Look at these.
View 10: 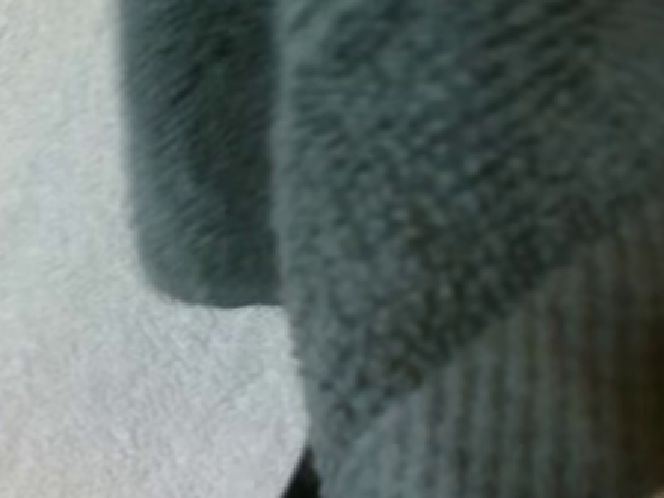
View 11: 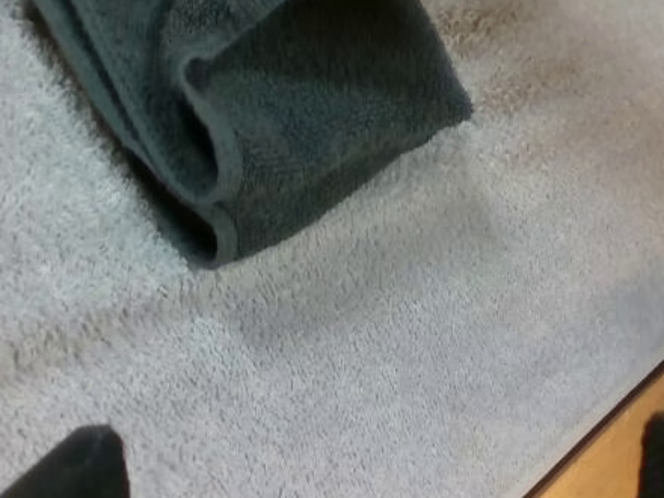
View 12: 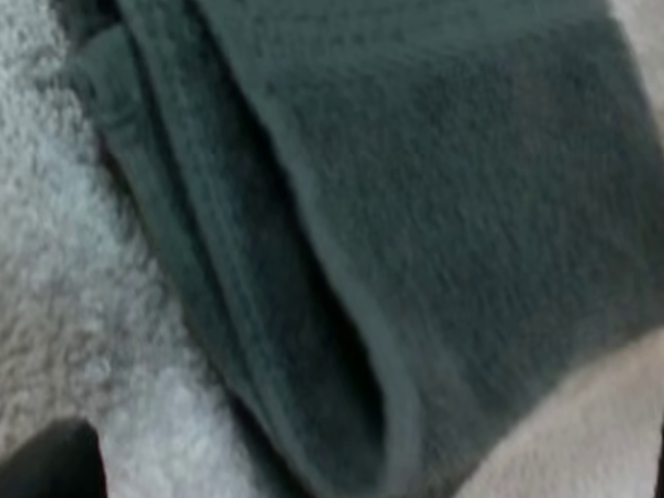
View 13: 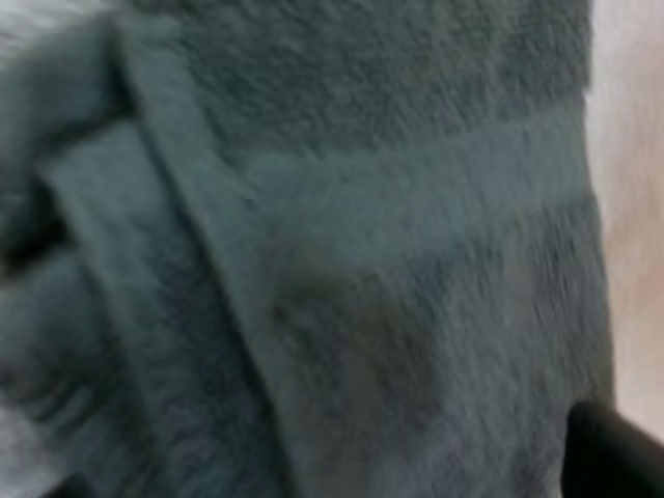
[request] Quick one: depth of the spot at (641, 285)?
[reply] about 28.7 centimetres
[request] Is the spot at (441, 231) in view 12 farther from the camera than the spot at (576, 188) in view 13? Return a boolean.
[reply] true
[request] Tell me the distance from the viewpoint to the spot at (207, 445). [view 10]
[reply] about 28.8 centimetres
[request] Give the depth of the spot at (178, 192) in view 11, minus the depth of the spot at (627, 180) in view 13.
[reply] 4.0 centimetres
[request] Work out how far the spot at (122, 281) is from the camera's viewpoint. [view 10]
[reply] about 31.4 centimetres
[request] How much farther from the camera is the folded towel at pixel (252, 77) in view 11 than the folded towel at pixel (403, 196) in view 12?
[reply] 10.4 centimetres
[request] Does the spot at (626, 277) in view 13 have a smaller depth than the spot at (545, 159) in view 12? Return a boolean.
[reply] false
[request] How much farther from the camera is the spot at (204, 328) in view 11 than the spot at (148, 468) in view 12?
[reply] 12.1 centimetres
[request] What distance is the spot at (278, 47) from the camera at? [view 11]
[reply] about 31.0 centimetres
